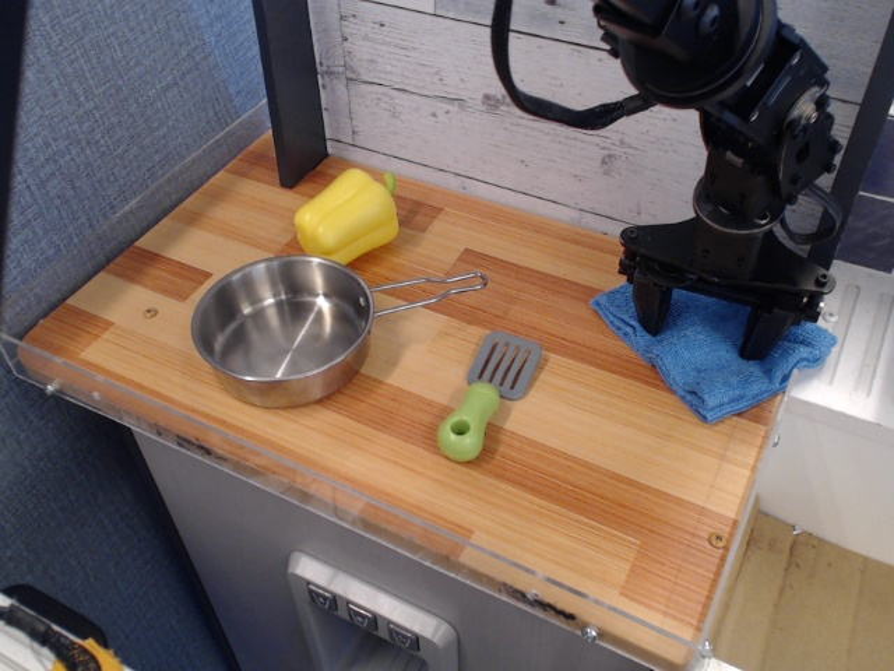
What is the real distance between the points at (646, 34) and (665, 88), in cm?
4.0
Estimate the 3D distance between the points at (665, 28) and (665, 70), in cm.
1.4
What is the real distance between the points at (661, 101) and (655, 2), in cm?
4.9
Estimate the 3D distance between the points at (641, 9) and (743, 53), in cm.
5.0
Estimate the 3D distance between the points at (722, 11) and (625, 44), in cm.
2.9
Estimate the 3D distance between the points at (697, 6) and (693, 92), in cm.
3.1
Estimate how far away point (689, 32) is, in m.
0.238
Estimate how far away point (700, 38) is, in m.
0.243
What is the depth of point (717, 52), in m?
0.253
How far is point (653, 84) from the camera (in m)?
0.274
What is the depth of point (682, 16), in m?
0.238
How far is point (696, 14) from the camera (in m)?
0.236
